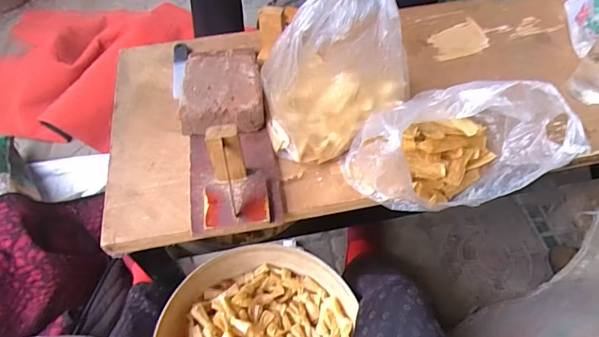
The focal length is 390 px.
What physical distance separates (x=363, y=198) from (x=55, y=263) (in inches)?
26.97

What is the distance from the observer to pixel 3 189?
0.946 meters

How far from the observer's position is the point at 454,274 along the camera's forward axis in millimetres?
954

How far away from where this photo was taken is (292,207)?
1.731 feet

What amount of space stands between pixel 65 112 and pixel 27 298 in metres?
0.579

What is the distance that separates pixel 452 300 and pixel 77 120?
1.166 meters

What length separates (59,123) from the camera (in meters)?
1.189

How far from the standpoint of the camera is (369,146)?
460 millimetres

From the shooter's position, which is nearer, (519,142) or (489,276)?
(519,142)

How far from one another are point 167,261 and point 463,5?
29.20 inches

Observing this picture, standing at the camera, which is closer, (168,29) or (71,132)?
(71,132)

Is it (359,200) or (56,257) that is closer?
(359,200)

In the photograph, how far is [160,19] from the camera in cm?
142.0

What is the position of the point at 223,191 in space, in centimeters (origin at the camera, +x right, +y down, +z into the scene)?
(-10.0, 3.0, 51.4)

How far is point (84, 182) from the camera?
114.7cm

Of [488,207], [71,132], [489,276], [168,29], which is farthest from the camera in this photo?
[168,29]

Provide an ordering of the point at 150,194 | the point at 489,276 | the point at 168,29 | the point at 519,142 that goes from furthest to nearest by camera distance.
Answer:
the point at 168,29, the point at 489,276, the point at 150,194, the point at 519,142

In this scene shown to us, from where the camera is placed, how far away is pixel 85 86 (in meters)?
1.229

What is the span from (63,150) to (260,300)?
970 mm

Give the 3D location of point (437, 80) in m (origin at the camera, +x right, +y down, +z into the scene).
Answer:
(0.234, -0.150, 0.670)

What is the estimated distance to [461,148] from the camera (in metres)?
0.524

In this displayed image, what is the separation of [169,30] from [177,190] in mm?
957

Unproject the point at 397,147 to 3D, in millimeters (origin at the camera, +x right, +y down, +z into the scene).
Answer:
(101, -22, 410)
